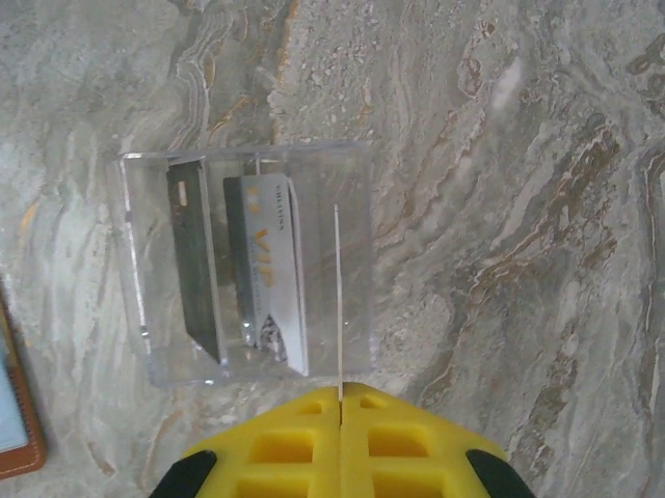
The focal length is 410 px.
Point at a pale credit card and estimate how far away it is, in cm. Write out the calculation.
Position in the image: (262, 202)
Endpoints: (258, 175), (277, 360)
Size in the image = √((277 - 258)² + (360 - 175)²) = 186 px
Physical size ≈ 8.5 cm
Depth = focal length × physical size / size in the image = 410 × 8.5 / 186 = 18.7 cm
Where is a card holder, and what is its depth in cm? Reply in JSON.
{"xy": [22, 461], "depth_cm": 21.2}
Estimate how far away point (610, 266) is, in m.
0.287
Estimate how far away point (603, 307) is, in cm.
29.1
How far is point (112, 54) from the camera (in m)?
0.194
